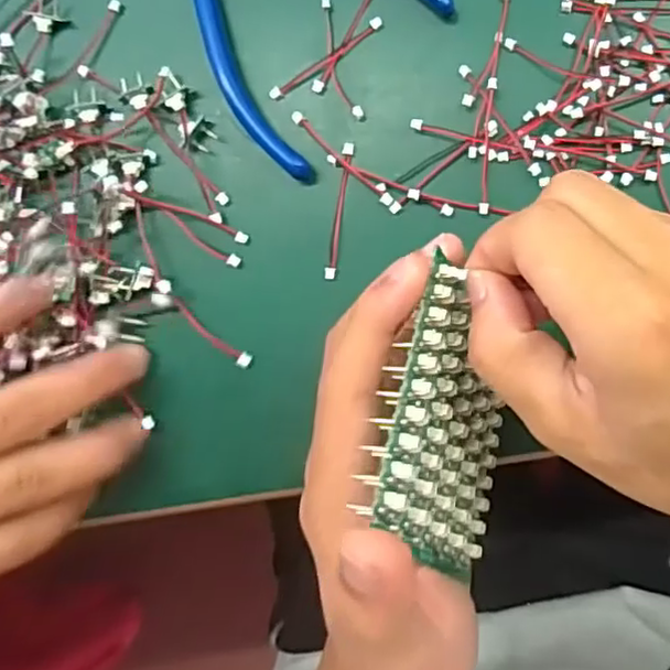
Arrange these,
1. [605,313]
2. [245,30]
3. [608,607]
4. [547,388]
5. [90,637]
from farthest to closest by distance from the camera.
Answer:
[90,637] → [608,607] → [245,30] → [547,388] → [605,313]

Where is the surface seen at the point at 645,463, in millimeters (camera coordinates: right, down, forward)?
(80, 33, 174)

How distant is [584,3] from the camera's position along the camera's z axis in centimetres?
27.0

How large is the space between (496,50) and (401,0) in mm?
50

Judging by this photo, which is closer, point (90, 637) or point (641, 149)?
point (641, 149)

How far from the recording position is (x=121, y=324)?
31.9 cm

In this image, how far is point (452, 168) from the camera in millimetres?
289

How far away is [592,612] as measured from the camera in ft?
1.318

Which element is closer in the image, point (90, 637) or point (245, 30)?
point (245, 30)

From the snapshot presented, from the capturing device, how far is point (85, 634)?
1.040 metres

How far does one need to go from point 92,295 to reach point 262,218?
0.240ft

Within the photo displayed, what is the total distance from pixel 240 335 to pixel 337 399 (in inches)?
4.52

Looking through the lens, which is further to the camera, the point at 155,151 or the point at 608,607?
the point at 608,607

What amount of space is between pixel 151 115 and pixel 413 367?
7.33 inches

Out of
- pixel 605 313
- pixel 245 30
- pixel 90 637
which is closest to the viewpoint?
pixel 605 313

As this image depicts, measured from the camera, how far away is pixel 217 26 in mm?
306

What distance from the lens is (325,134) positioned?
11.91 inches

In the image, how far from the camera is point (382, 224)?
298mm

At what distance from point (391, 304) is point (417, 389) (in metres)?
0.025

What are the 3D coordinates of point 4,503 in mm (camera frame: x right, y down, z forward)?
(-106, 53, 290)

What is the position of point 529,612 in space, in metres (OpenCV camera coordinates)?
(0.114, 0.154, 0.412)

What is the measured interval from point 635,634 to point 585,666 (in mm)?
32

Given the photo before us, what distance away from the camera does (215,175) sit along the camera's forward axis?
1.032 feet
